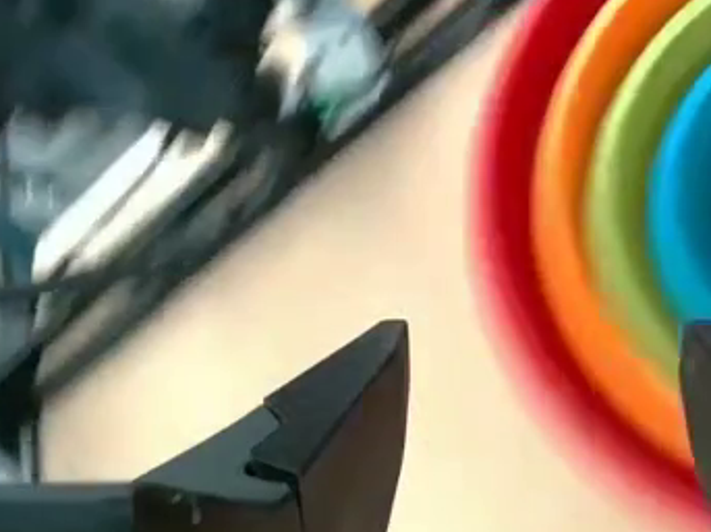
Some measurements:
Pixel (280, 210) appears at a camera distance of 53.9 cm.
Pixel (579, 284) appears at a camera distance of 24.8 cm.
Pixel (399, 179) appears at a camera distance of 46.6 cm.
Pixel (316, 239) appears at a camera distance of 50.4 cm.
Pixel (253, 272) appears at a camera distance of 54.0 cm.
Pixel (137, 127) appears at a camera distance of 26.3 cm.
